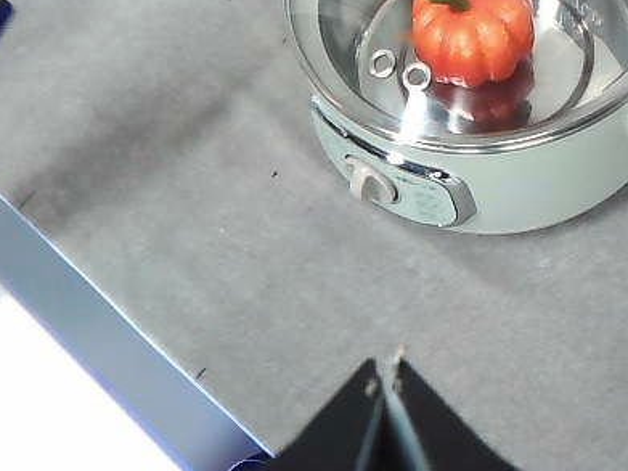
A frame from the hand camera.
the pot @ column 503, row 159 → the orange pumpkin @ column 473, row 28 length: 11 centimeters
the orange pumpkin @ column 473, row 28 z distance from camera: 44 centimeters
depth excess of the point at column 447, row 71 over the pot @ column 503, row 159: 8 centimeters
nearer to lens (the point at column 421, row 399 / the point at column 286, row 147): The point at column 421, row 399
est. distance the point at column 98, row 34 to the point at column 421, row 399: 63 centimeters
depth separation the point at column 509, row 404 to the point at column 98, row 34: 22 centimeters
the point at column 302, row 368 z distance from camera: 50 centimeters
